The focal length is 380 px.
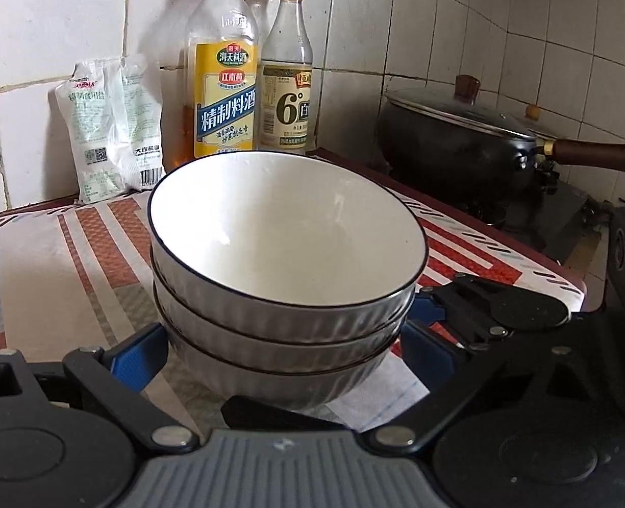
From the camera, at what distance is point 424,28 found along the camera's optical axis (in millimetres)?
649

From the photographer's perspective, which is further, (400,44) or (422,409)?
(400,44)

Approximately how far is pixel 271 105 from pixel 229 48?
0.102 m

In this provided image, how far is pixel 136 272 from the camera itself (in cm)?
26.4

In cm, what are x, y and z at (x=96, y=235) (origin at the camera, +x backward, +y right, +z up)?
(-29.7, -18.9, 1.5)

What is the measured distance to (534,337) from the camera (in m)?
0.149

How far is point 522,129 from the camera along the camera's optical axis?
0.455 m

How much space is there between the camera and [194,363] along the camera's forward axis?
0.132m

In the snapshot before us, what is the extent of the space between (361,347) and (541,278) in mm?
300

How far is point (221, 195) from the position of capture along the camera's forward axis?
0.610 feet

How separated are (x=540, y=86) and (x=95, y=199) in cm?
114.7

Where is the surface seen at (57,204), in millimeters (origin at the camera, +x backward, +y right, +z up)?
(-342, -273, 51)

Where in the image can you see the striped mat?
[22, 254]

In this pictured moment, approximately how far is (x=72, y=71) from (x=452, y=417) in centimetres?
42.7

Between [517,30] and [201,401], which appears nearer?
[201,401]

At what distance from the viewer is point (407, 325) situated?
0.144m

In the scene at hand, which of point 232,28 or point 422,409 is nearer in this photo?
point 422,409

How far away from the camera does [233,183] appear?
189 millimetres
